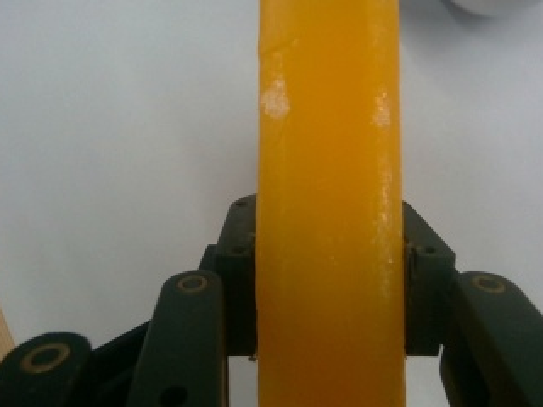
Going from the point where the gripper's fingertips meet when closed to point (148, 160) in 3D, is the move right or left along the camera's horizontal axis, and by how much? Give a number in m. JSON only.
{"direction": "left", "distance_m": 0.077}

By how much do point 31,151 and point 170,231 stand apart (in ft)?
0.275

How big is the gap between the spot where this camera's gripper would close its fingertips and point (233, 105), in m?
0.108

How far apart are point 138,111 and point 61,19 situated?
0.224ft

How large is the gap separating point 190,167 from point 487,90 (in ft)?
0.541

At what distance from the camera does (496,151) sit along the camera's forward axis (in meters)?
0.190

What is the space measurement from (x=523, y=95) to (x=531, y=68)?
1.7 centimetres

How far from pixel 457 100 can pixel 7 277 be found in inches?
9.76

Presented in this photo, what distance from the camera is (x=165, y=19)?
20.3cm

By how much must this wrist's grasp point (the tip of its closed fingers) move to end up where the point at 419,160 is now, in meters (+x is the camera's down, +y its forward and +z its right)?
(-0.029, 0.078, 0.065)

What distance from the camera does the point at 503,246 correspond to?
0.184 meters

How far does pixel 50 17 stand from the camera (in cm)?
20.4

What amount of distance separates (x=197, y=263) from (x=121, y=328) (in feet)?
0.157

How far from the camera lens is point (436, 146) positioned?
0.627ft

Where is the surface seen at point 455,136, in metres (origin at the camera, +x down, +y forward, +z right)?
(-0.036, 0.192, 0.098)

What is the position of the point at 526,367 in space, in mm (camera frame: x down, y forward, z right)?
(22, 48, 35)

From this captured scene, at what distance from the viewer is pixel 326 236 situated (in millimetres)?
63

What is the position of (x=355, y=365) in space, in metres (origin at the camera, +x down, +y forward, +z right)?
(0.028, 0.064, 0.015)

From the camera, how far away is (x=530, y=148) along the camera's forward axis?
0.625 ft

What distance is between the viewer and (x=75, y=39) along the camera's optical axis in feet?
0.663

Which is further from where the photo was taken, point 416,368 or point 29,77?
point 29,77

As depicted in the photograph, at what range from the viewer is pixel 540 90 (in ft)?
0.639

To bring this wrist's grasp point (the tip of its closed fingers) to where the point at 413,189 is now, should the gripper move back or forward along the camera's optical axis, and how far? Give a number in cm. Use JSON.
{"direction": "forward", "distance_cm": 7.7}

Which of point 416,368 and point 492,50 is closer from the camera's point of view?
point 416,368
